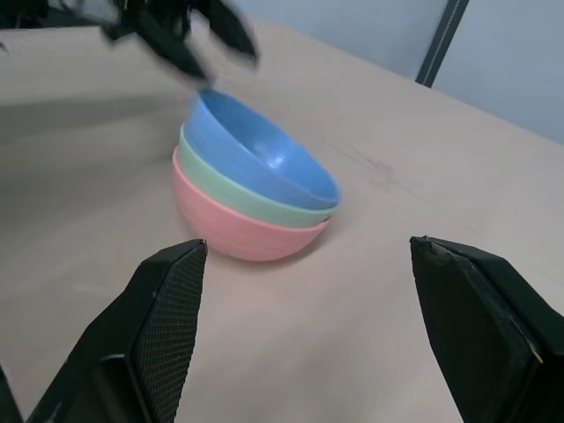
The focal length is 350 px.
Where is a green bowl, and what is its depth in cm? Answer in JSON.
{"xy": [226, 191], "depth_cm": 23.2}
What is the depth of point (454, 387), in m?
0.075
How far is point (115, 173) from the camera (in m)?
0.335
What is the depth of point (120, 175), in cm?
33.3
